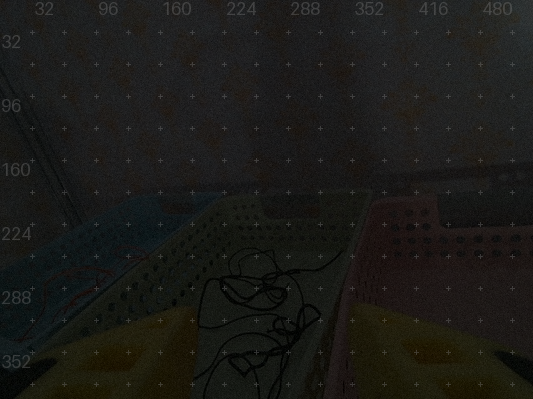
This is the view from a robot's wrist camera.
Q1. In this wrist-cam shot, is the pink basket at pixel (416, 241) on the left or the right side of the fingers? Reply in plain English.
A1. To line up with the pink basket at pixel (416, 241), the gripper must shift right.

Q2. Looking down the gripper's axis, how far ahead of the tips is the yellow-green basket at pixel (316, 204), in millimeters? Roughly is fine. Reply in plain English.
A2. Ignoring sideways offset, the yellow-green basket at pixel (316, 204) is ahead of the fingertips along the approach axis by 277 millimetres.

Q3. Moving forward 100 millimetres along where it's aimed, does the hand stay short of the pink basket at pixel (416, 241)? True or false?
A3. true

